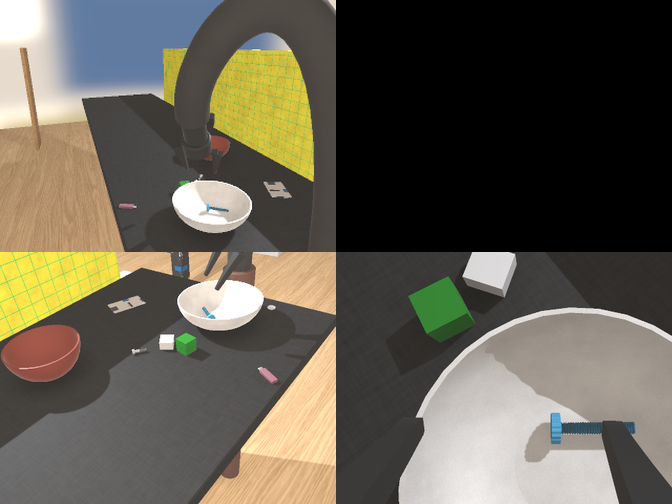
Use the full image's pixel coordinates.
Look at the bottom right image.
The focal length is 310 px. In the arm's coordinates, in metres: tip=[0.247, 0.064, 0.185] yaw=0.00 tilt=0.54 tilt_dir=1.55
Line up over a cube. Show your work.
Cube: pixel (441, 310)
Going straight down, the gripper lands at: (524, 416)
Gap right in the picture ≈ -0.054 m
Gap up in the picture ≈ 0.066 m
Picture right, in the arm's axes = (cos(yaw), sin(yaw)) = (cos(0.00), sin(0.00)) = (1.000, 0.000)
Picture up, in the arm's axes = (-sin(yaw), cos(yaw)) = (0.000, 1.000)
Move = gap right × picture right + gap up × picture up = -0.054 × (1.000, 0.000) + 0.066 × (0.000, 1.000) = (-0.054, 0.066) m
New position = tip + move = (0.247, 0.064) + (-0.054, 0.066) = (0.193, 0.130) m
Distance to move = √((-0.054)² + 0.066²) = 0.085 m
Lined up before the move (within 0.02 m)? 0.085 ≥ 0.02, so no
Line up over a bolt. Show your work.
Bolt: pixel (578, 428)
Going straight down, the gripper lands at: (524, 416)
Gap right in the picture ≈ 0.035 m
Gap up in the picture ≈ -0.007 m
Picture right, in the arm's axes = (cos(yaw), sin(yaw)) = (cos(0.00), sin(0.00)) = (1.000, 0.000)
Picture up, in the arm's axes = (-sin(yaw), cos(yaw)) = (0.000, 1.000)
Move = gap right × picture right + gap up × picture up = 0.035 × (1.000, 0.000) + (-0.007) × (0.000, 1.000) = (0.035, -0.007) m
New position = tip + move = (0.247, 0.064) + (0.035, -0.007) = (0.282, 0.057) m
Distance to move = √(0.035² + (-0.007)²) = 0.036 m
Lined up before the move (within 0.02 m)? 0.036 ≥ 0.02, so no
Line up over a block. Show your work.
Block: pixel (490, 269)
Going straight down, the gripper lands at: (524, 416)
Gap right in the picture ≈ -0.026 m
Gap up in the picture ≈ 0.100 m
Picture right, in the arm's axes = (cos(yaw), sin(yaw)) = (cos(0.00), sin(0.00)) = (1.000, 0.000)
Picture up, in the arm's axes = (-sin(yaw), cos(yaw)) = (0.000, 1.000)
Move = gap right × picture right + gap up × picture up = -0.026 × (1.000, 0.000) + 0.100 × (0.000, 1.000) = (-0.026, 0.100) m
New position = tip + move = (0.247, 0.064) + (-0.026, 0.100) = (0.221, 0.164) m
Distance to move = √((-0.026)² + 0.100²) = 0.103 m
Lined up before the move (within 0.02 m)? 0.103 ≥ 0.02, so no
